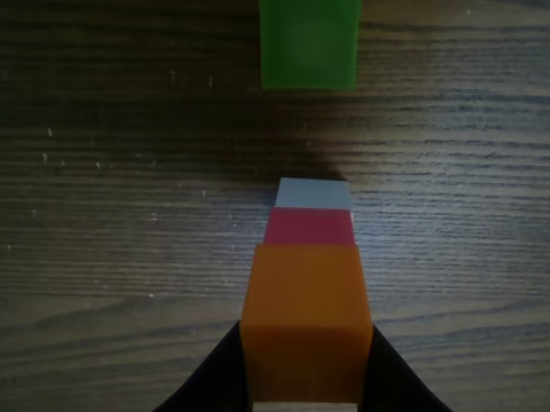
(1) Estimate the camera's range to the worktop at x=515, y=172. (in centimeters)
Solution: about 13.4 centimeters
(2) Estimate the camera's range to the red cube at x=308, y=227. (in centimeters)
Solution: about 10.8 centimeters
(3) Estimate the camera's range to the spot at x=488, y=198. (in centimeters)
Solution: about 13.9 centimeters
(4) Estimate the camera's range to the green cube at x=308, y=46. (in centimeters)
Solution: about 9.9 centimeters
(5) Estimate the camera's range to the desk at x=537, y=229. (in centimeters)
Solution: about 14.3 centimeters
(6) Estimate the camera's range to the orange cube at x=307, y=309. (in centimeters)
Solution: about 7.9 centimeters
